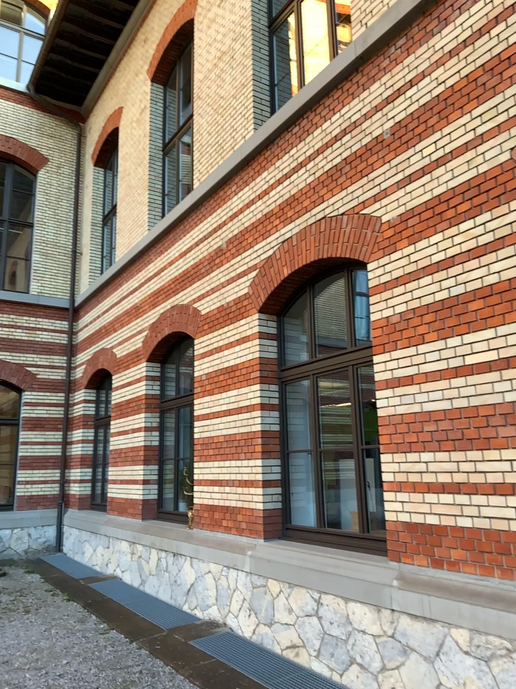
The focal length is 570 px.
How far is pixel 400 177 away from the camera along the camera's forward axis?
14.9ft

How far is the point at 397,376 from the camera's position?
14.3 feet

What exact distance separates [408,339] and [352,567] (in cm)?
185

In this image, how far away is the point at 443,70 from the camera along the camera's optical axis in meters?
4.29

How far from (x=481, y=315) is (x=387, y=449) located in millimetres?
1255

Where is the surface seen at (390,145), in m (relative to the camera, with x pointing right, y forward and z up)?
(1.08, 4.66, 1.56)

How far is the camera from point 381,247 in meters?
4.63

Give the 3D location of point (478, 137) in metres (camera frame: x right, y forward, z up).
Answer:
(1.53, 3.94, 1.38)

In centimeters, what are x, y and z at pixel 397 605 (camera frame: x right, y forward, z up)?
(99, 400, -188)

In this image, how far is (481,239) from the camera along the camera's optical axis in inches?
151

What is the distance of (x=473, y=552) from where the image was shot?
367cm

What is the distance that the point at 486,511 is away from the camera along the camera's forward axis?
361 centimetres

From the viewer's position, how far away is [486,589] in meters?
3.51

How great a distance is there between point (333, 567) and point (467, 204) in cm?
298

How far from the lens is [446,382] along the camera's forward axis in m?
3.96
